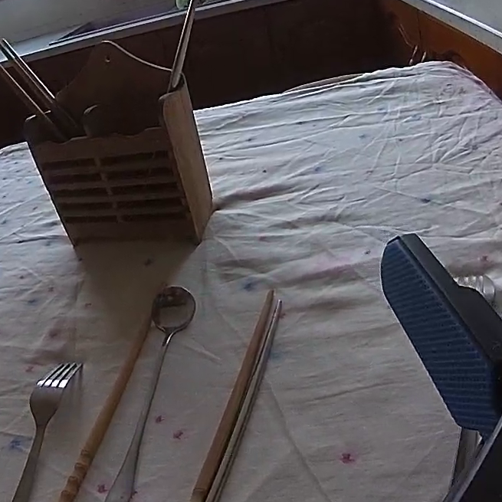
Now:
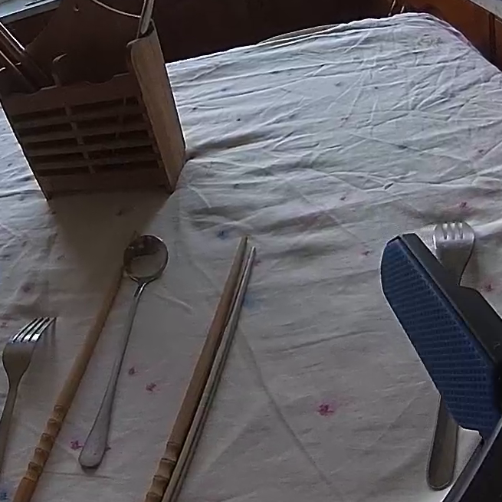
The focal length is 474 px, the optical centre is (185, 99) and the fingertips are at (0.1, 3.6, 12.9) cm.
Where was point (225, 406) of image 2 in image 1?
[250, 454]
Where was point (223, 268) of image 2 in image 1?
[249, 320]
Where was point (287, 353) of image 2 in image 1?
[311, 404]
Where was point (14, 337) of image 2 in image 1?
[41, 382]
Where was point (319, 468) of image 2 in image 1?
out of view
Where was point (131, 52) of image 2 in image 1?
[163, 107]
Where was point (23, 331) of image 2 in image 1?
[50, 376]
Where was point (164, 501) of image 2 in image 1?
out of view
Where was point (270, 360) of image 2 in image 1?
[294, 411]
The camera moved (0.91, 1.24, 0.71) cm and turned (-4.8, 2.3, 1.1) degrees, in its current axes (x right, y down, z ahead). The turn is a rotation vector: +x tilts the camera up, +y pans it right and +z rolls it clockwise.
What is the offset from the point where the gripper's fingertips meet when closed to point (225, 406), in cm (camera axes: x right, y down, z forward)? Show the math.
Match in image 1: (250, 454)
Lens distortion: too large to triangulate
Depth by eye ≈ 21.0 cm
Right of the camera ≈ 2.1 cm
Down from the camera ≈ 16.1 cm
From the fingertips = (right, down, depth) - fingertips = (2.1, 16.1, 21.0) - (0.1, 3.6, 12.9) = (2.0, 12.5, 8.1) cm
Between the fingers? no
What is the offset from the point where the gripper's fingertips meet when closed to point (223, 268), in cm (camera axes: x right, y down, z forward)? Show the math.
Match in image 1: (249, 320)
Lens distortion: too large to triangulate
Depth by eye ≈ 31.2 cm
Right of the camera ≈ 2.6 cm
Down from the camera ≈ 11.7 cm
From the fingertips = (right, down, depth) - fingertips = (2.6, 11.7, 31.2) - (0.1, 3.6, 12.9) = (2.5, 8.1, 18.3) cm
Between the fingers? no
